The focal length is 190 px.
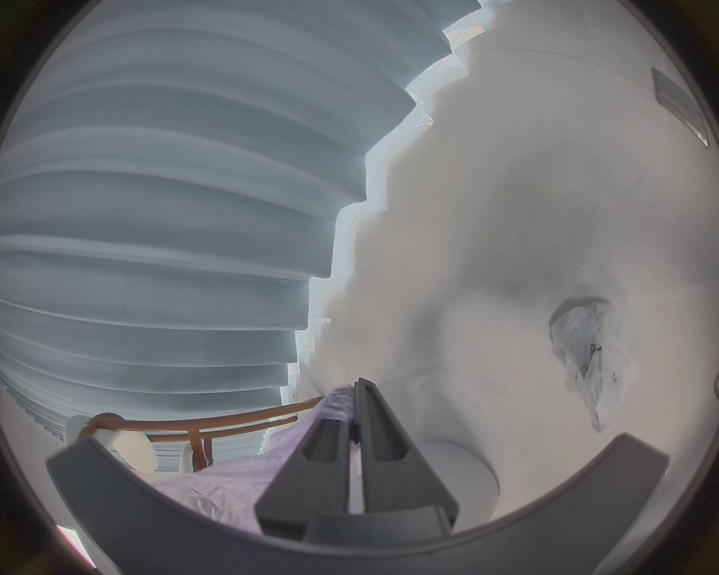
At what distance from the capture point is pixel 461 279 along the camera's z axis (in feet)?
0.857

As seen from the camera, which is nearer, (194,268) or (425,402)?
(425,402)

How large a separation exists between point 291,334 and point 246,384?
301mm

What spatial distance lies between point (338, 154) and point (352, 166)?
0.132ft

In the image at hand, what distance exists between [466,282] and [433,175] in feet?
0.655

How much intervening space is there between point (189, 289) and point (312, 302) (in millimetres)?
370

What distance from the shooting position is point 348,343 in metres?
0.470

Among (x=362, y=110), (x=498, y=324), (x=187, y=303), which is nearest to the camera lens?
(x=498, y=324)

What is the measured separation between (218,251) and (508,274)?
19.11 inches

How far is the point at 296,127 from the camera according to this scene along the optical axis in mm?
305

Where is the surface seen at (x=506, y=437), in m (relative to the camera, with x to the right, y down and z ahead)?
(0.195, 0.196, 0.175)

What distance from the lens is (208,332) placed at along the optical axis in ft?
1.661

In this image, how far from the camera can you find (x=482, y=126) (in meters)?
0.223

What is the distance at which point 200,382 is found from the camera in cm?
55.9

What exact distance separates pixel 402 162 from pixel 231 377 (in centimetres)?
89.0

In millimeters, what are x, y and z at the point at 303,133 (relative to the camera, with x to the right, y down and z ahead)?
(-109, -308, 315)

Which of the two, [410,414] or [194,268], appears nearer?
[410,414]

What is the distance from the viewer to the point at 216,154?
0.770 feet

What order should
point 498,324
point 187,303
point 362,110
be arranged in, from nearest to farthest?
1. point 498,324
2. point 362,110
3. point 187,303

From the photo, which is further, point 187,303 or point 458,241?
point 187,303

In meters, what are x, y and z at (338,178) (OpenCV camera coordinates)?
(-0.041, -0.219, 0.358)

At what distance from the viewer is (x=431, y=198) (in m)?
0.307

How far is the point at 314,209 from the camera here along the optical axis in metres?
0.448
